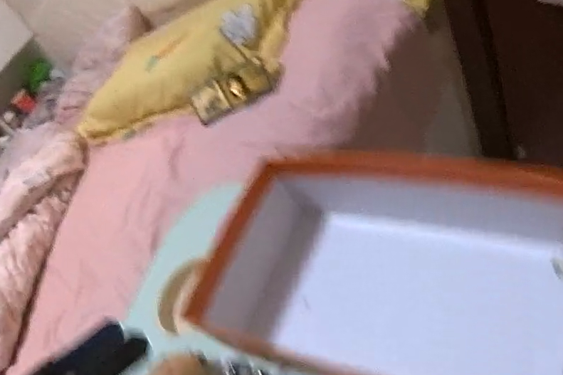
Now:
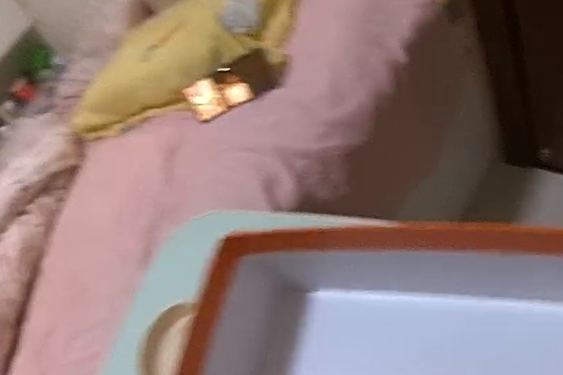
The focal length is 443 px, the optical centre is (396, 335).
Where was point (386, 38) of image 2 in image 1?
[370, 47]
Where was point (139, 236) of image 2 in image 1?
[146, 226]
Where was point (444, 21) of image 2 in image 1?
[423, 32]
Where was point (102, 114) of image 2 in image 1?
[107, 120]
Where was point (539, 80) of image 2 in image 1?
[511, 83]
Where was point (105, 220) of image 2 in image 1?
[113, 215]
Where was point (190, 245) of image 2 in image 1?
[201, 218]
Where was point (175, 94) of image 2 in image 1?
[177, 100]
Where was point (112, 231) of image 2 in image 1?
[120, 224]
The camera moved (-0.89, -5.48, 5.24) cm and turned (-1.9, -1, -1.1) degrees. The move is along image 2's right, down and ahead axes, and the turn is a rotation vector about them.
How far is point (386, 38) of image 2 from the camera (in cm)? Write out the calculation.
Same point in image 1: (370, 47)
Lens distortion: too large to triangulate
Depth ≈ 51.4 cm
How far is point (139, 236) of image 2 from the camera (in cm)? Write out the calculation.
Same point in image 1: (146, 226)
Lens distortion: too large to triangulate
Depth ≈ 53.1 cm
